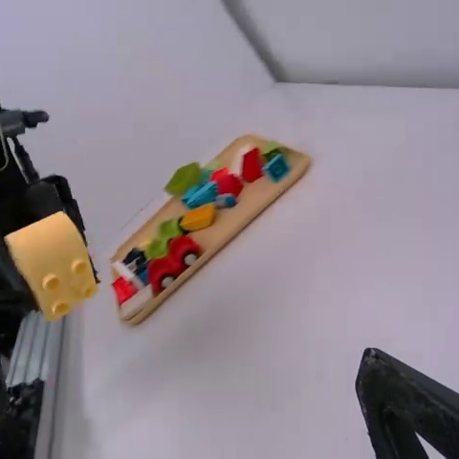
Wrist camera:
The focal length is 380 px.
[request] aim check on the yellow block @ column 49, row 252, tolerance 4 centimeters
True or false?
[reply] false
